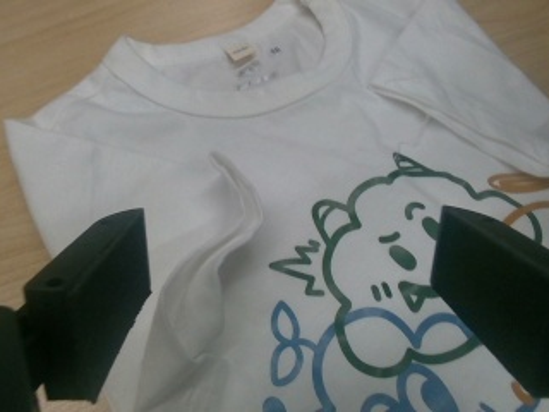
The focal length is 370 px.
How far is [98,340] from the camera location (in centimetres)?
6.8

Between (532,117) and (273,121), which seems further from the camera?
(532,117)

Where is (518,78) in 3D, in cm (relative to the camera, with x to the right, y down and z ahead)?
(15.5, -8.2, 24.5)

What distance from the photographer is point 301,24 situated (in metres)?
0.242

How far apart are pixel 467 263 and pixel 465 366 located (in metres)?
0.095

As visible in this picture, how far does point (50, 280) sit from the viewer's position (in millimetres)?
62

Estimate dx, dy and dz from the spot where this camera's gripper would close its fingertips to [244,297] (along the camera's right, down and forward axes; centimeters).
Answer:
(-1.6, 3.1, 4.4)

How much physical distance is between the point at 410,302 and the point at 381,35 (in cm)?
17.4

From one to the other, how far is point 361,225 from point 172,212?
90 mm

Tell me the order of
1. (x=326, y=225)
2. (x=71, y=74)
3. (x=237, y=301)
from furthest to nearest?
(x=71, y=74), (x=326, y=225), (x=237, y=301)

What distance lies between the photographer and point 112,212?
16.7 centimetres

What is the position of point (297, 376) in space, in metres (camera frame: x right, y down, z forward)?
(0.009, 0.067, 0.147)

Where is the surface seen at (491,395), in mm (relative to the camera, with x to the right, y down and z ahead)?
(87, 76, 154)

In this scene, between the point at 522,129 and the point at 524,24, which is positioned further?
the point at 524,24

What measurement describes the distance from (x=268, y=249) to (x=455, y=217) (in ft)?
0.301

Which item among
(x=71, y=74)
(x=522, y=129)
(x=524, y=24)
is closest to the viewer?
(x=71, y=74)

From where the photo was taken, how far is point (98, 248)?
0.243 feet

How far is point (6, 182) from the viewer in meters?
0.166

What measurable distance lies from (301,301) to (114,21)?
19.9cm

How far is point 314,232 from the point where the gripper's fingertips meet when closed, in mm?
64

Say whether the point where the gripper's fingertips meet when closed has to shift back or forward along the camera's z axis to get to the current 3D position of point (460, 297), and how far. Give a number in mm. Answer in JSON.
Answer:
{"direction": "back", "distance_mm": 23}

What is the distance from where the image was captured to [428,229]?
0.607 feet

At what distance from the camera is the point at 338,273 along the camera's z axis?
0.553ft

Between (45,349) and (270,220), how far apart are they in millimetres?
122

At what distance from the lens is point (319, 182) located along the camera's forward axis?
7.44 inches

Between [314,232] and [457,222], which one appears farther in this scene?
[314,232]

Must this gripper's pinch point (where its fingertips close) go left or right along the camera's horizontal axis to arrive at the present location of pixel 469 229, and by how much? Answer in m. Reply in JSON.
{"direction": "right", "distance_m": 0.041}
